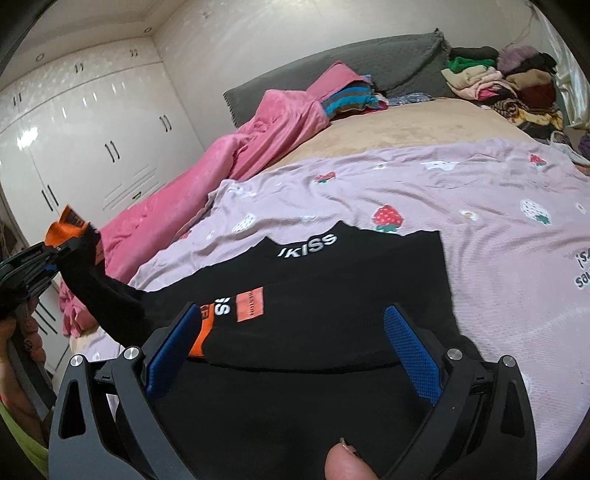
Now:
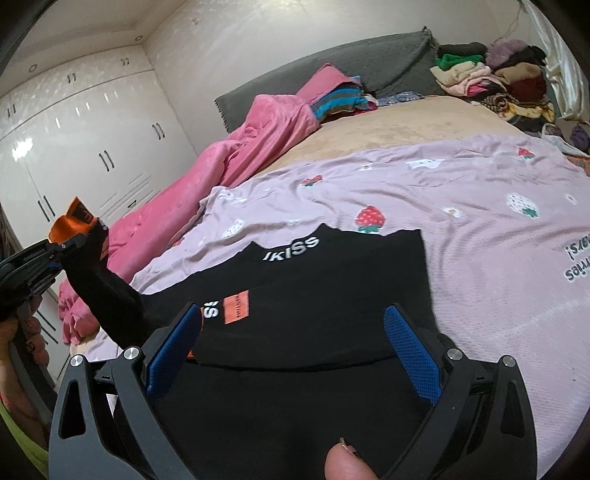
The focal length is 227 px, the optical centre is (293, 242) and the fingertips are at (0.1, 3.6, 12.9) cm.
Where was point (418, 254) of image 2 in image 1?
[438, 256]
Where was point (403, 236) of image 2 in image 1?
[422, 236]
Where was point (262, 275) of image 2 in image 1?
[277, 271]
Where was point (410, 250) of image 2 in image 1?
[430, 252]
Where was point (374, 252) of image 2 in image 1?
[392, 251]
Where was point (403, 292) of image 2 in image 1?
[422, 292]
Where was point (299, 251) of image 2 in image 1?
[316, 248]
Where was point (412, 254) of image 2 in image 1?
[431, 256]
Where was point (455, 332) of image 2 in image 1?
[475, 334]
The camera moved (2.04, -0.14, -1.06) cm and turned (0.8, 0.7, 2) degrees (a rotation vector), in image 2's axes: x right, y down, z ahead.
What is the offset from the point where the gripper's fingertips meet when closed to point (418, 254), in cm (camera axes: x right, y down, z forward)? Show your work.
Same point in image 1: (438, 256)
Lens distortion: too large to triangulate
Depth ≈ 24.4 cm
Right of the camera ≈ 15.2 cm
Down from the camera ≈ 1.4 cm
Offset = (right, down, depth) − fingertips = (15.2, 1.4, 24.4) − (0.1, 3.6, 12.9) = (15.1, -2.2, 11.5) cm
Is that point where the fingertips would close? no
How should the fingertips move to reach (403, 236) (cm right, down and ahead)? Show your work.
Same point in image 1: (422, 236)
Lens distortion: too large to triangulate
Depth ≈ 27.8 cm
Right of the camera ≈ 14.7 cm
Down from the camera ≈ -0.9 cm
Offset = (right, down, depth) − fingertips = (14.7, -0.9, 27.8) − (0.1, 3.6, 12.9) = (14.6, -4.5, 14.9) cm
Is that point where the fingertips would close? no
